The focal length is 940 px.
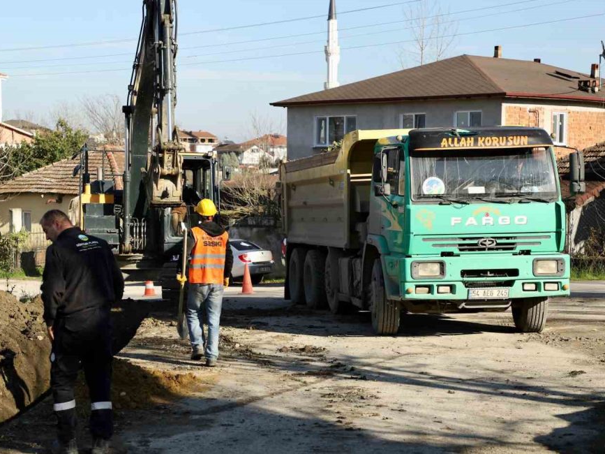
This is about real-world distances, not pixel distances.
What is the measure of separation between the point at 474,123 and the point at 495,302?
27445mm

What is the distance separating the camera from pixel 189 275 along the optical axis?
1082 cm

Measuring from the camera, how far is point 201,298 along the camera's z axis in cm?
1081

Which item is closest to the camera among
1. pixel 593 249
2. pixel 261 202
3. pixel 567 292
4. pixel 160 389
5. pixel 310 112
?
pixel 160 389

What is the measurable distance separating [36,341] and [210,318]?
2147mm

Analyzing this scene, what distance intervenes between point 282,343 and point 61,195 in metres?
31.9

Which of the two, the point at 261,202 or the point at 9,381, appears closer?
the point at 9,381

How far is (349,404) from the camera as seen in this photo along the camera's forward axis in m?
8.70

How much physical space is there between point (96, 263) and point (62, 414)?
1143mm

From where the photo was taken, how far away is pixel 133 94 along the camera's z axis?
17911 mm

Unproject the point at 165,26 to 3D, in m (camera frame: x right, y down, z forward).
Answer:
(-2.47, -3.59, 16.79)

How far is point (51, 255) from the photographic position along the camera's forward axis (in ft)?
23.0

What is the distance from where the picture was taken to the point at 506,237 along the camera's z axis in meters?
12.4

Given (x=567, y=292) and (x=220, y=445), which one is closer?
(x=220, y=445)

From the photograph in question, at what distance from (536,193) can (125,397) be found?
6.51 meters

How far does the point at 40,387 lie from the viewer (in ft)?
32.4

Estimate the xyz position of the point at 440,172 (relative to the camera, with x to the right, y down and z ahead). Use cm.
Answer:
(182, -72, 1246)

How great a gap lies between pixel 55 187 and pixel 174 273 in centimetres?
2655

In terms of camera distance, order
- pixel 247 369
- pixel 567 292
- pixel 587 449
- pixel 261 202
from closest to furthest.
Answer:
pixel 587 449, pixel 247 369, pixel 567 292, pixel 261 202

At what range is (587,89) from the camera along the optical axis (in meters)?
41.6

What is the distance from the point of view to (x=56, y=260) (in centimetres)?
700

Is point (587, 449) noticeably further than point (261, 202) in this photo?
No

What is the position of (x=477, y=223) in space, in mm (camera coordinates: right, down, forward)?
(2281, -41, 12301)
